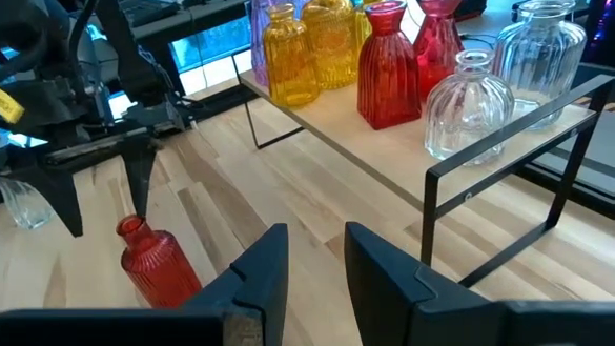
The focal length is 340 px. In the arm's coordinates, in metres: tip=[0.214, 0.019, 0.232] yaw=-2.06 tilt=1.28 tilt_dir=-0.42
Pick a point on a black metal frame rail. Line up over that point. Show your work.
Black metal frame rail: pixel (433, 212)
Where the gripper would land: below the image
Offset right in the image ≈ 0.076 m
Offset up in the image ≈ 0.110 m
Image right, in the arm's axes = (cos(yaw), sin(yaw)) = (cos(-2.06), sin(-2.06)) = (-0.470, -0.883)
Image up, in the arm's axes = (-sin(yaw), cos(yaw)) = (0.883, -0.470)
Move = offset right × image right + offset up × image up = 0.076 × (-0.470, -0.883) + 0.110 × (0.883, -0.470) = (0.061, -0.119) m
New position = tip + move = (0.214, 0.019) + (0.061, -0.119) = (0.275, -0.100) m
Length of the move = √(0.061² + (-0.119)²) = 0.134 m
Lined up before the move (within 0.02 m)? 0.134 ≥ 0.02, so no
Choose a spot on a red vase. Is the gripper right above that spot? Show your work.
Red vase: pixel (389, 103)
Where the gripper would land: below the image
Offset right in the image ≈ 0.075 m
Offset up in the image ≈ 0.238 m
Image right, in the arm's axes = (cos(yaw), sin(yaw)) = (cos(-2.06), sin(-2.06)) = (-0.470, -0.883)
Image up, in the arm's axes = (-sin(yaw), cos(yaw)) = (0.883, -0.470)
Move = offset right × image right + offset up × image up = 0.075 × (-0.470, -0.883) + 0.238 × (0.883, -0.470) = (0.175, -0.178) m
New position = tip + move = (0.214, 0.019) + (0.175, -0.178) = (0.389, -0.159) m
Length of the move = √(0.175² + (-0.178)²) = 0.250 m
Lined up (within 0.02 m)? 0.250 ≥ 0.02, so no
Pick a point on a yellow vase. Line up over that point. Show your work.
Yellow vase: pixel (291, 74)
Where the gripper would land: below the image
Offset right in the image ≈ -0.018 m
Offset up in the image ≈ 0.319 m
Image right, in the arm's axes = (cos(yaw), sin(yaw)) = (cos(-2.06), sin(-2.06)) = (-0.470, -0.883)
Image up, in the arm's axes = (-sin(yaw), cos(yaw)) = (0.883, -0.470)
Move = offset right × image right + offset up × image up = -0.018 × (-0.470, -0.883) + 0.319 × (0.883, -0.470) = (0.290, -0.134) m
New position = tip + move = (0.214, 0.019) + (0.290, -0.134) = (0.504, -0.115) m
Length of the move = √(0.290² + (-0.134)²) = 0.319 m
Lined up before the move (within 0.02 m)? 0.319 ≥ 0.02, so no
